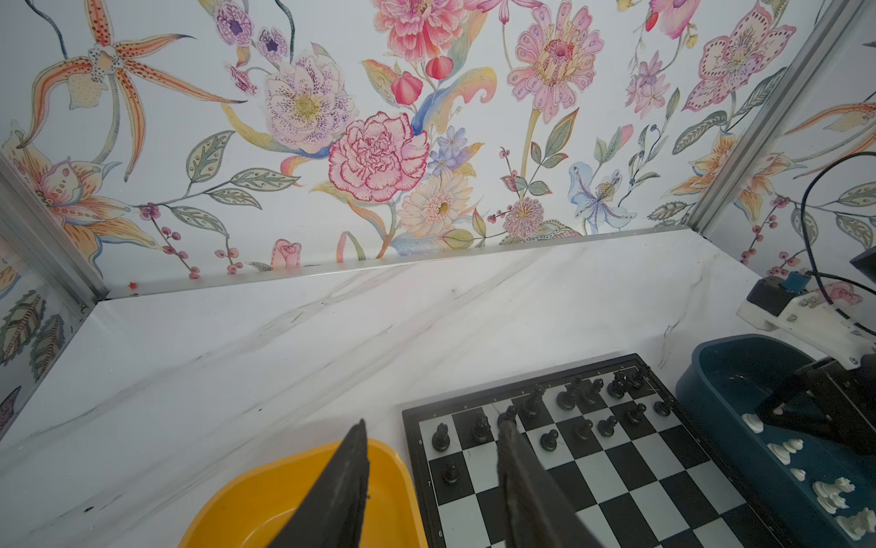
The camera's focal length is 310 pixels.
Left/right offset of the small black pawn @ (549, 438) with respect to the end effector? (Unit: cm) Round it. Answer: 12 cm right.
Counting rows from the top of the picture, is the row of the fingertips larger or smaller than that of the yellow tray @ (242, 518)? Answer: Smaller.
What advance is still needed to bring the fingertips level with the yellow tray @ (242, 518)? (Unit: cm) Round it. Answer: ~7 cm.
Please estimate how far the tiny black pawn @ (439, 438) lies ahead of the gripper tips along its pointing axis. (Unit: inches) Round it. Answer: ~5 in.
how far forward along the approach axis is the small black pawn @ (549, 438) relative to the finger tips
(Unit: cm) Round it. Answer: ~14 cm.
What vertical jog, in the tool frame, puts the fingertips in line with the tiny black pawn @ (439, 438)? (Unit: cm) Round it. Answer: 19 cm down.
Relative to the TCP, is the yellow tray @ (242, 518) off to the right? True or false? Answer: False.
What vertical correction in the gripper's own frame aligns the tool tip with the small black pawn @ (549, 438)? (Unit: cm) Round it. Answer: 19 cm down.
